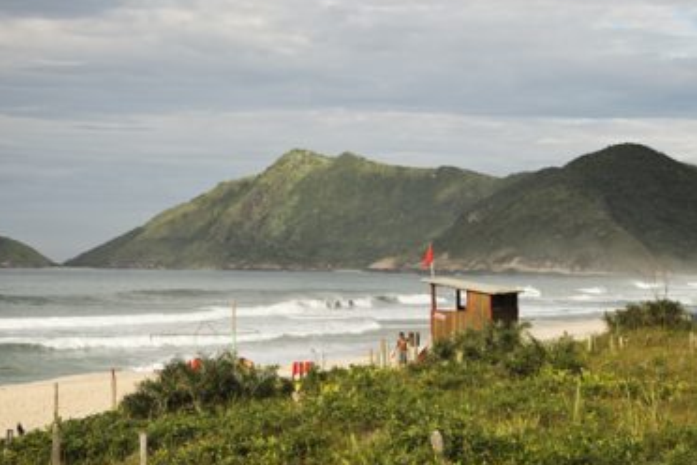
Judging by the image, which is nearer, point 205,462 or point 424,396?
point 205,462

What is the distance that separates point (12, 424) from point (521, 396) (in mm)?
17390

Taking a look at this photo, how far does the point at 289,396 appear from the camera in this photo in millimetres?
23665

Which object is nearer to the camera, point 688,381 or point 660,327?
point 688,381

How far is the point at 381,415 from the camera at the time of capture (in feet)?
58.0

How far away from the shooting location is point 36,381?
143ft

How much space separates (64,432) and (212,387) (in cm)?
488

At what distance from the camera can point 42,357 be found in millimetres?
52405

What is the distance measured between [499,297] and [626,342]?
15.2 ft

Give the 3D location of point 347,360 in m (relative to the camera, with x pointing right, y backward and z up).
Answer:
(-0.02, -43.69, -5.74)

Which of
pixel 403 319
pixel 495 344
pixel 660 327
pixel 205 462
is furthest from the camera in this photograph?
pixel 403 319

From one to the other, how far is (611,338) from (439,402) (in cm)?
1352

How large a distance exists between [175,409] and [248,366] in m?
2.94

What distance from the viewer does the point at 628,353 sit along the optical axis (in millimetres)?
29231

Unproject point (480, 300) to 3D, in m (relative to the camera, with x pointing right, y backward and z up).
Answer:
(4.69, -34.40, -2.44)

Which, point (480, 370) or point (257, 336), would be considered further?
point (257, 336)

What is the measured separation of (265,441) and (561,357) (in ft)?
41.7

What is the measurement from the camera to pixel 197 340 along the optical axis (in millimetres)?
59739

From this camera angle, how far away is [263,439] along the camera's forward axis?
52.2 feet

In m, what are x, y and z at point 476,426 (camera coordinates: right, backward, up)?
(2.12, -15.97, -3.20)

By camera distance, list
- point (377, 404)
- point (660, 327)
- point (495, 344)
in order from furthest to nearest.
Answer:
1. point (660, 327)
2. point (495, 344)
3. point (377, 404)

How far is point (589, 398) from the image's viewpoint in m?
20.9

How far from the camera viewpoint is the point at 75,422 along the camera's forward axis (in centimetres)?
1981
